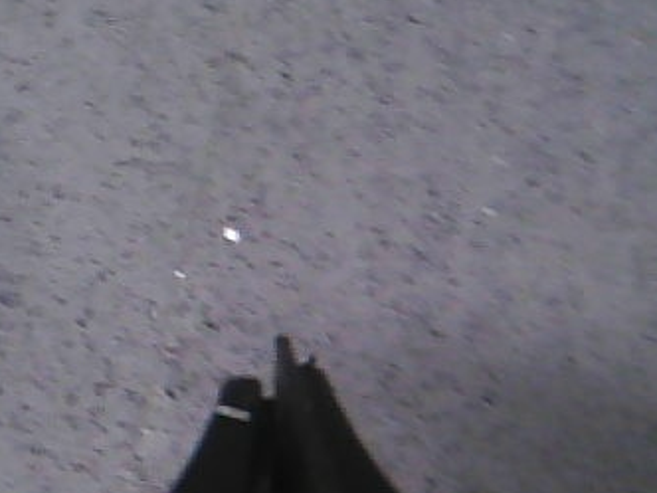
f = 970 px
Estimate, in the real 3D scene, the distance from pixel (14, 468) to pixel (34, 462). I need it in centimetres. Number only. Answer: 0.6
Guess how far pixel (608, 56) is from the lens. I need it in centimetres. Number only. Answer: 34.0
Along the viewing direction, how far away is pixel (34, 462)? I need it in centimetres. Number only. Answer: 29.5
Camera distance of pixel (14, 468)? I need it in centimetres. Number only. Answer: 29.5
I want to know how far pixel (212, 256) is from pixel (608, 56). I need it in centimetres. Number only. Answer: 15.2
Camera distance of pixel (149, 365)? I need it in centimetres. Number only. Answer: 30.5
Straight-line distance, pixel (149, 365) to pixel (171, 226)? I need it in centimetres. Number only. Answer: 4.7
